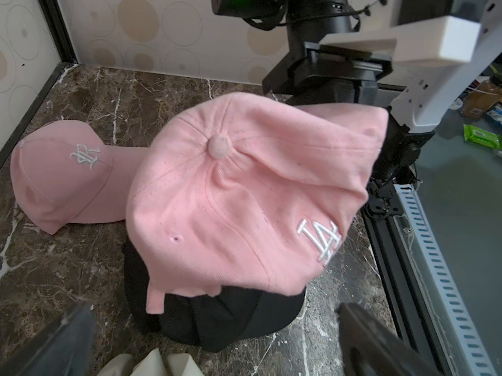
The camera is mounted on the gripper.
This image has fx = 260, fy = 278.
[request] If a reach ended at the pink cap at (248, 192) instead of the brim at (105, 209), which way must the arm go to fix it, left or right?
[reply] Left
[request] For an observer way out past the pink cap at (248, 192) and the brim, facing the camera, which would be the background object, the pink cap at (248, 192) or the brim?
[reply] The pink cap
[request] Tapping the brim on its right side as the camera sees it: will that move the brim away from the pink cap at (248, 192)?
[reply] Yes
